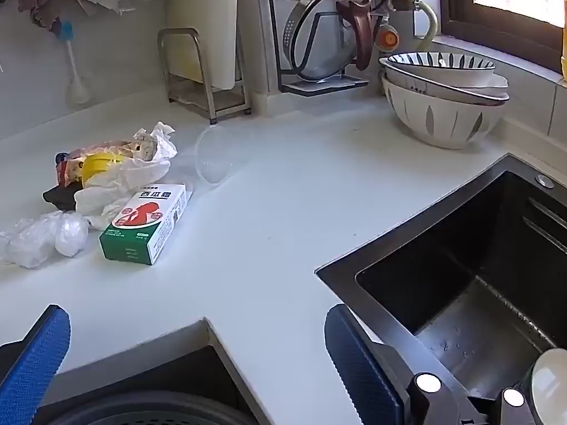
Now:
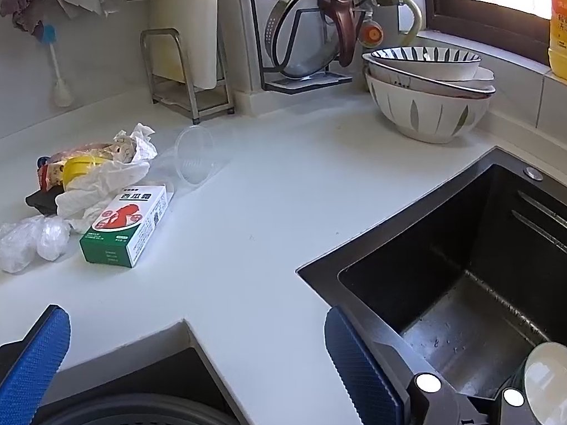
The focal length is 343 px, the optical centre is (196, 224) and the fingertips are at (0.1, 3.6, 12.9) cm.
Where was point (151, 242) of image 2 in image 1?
[171, 240]
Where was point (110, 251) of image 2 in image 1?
[130, 248]
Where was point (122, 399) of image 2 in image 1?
[135, 396]
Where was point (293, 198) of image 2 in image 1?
[311, 199]
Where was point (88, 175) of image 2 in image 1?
[108, 172]
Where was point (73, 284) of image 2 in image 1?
[92, 281]
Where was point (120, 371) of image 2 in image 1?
[138, 368]
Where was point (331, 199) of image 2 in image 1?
[348, 201]
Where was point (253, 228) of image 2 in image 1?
[271, 229]
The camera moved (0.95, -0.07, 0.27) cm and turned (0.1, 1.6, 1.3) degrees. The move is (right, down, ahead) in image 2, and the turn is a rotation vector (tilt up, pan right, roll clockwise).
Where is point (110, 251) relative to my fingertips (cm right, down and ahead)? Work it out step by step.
In image 1: (130, 248)
Lens distortion: too large to triangulate
Depth by eye ≈ 29.8 cm
Right of the camera ≈ -7.7 cm
Down from the camera ≈ 2.4 cm
Offset = (right, down, depth) - fingertips = (-7.7, 2.4, 29.8) - (0.1, 3.6, 12.9) = (-7.8, -1.2, 16.9) cm
Would closing now pinch that exact spot? no
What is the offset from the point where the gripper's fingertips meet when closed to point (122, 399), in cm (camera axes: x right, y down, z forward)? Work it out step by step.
In image 1: (135, 396)
Lens distortion: too large to triangulate
Depth by eye ≈ 26.3 cm
Right of the camera ≈ -6.4 cm
Down from the camera ≈ 15.1 cm
Offset = (right, down, depth) - fingertips = (-6.4, 15.1, 26.3) - (0.1, 3.6, 12.9) = (-6.5, 11.5, 13.4) cm
Would closing now pinch that exact spot? no
